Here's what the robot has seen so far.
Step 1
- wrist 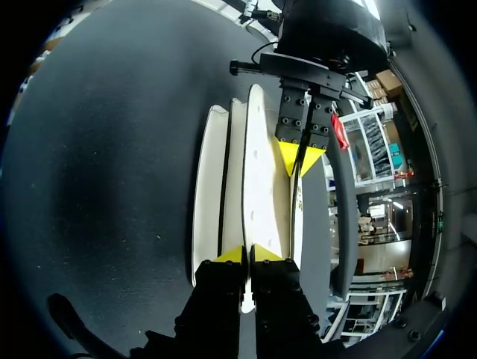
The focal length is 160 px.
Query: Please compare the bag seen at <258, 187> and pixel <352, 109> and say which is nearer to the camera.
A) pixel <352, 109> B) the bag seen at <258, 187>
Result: B
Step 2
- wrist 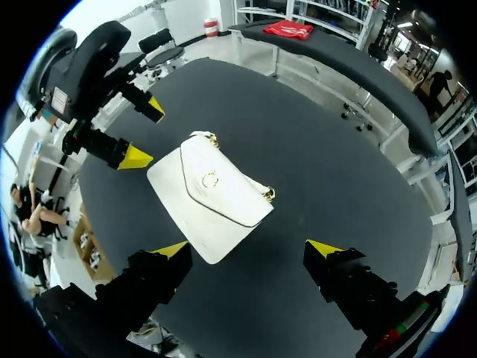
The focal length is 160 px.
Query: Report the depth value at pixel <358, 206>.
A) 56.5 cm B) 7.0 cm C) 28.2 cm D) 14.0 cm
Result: C
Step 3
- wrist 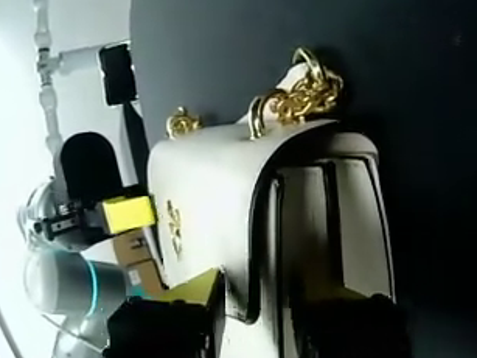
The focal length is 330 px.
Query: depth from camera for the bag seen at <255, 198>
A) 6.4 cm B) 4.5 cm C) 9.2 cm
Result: C
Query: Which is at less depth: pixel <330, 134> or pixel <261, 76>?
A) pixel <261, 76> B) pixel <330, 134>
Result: B
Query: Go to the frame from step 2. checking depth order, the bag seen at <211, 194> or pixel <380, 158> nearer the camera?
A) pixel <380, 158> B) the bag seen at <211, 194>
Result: B
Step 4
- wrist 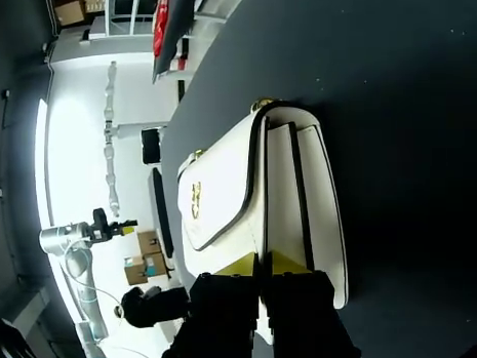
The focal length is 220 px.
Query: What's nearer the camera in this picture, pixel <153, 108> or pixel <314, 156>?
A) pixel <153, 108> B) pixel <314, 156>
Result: B
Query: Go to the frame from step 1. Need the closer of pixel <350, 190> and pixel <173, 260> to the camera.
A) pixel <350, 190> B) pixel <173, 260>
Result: B
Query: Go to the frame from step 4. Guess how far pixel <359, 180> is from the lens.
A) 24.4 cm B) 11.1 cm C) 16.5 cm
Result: B
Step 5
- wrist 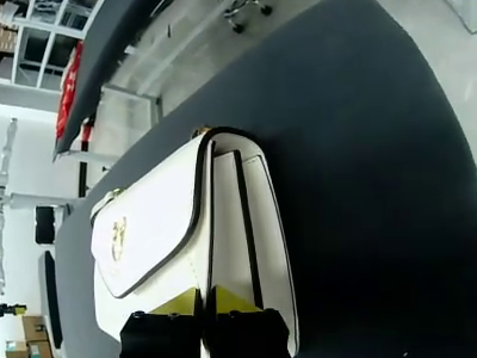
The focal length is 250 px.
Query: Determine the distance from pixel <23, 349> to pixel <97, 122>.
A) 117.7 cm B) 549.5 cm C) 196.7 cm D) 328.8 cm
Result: D
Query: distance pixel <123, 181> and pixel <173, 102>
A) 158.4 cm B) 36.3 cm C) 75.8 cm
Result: A
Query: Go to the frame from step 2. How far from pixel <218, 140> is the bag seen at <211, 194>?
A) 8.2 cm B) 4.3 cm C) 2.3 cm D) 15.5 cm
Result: D
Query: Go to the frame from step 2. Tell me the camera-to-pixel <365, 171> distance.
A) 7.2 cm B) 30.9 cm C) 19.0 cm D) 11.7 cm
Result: B
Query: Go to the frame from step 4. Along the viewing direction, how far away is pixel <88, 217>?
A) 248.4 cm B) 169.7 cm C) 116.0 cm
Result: A
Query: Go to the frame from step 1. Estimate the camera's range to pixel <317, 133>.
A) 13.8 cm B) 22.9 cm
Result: A
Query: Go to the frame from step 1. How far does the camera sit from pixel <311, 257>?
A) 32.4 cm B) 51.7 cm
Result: A
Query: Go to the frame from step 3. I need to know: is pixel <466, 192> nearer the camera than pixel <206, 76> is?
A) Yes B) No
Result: A
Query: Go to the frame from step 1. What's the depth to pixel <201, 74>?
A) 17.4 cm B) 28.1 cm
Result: A
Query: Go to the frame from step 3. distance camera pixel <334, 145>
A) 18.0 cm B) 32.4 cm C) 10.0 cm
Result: C
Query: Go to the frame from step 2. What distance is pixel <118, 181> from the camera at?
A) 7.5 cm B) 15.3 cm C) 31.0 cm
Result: C
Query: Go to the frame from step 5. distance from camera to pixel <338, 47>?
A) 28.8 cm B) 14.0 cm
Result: B
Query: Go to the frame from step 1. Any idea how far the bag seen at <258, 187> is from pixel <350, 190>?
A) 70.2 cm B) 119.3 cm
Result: B
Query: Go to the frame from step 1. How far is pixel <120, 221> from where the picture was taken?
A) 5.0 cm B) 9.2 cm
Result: B
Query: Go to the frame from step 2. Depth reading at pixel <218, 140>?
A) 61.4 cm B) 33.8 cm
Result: B
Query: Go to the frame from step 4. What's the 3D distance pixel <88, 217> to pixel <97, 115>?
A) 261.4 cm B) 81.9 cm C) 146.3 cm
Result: C
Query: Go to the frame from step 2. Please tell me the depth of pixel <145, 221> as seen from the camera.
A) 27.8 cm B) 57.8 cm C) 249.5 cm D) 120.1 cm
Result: A
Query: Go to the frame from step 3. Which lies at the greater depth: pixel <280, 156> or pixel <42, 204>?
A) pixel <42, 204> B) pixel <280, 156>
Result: A
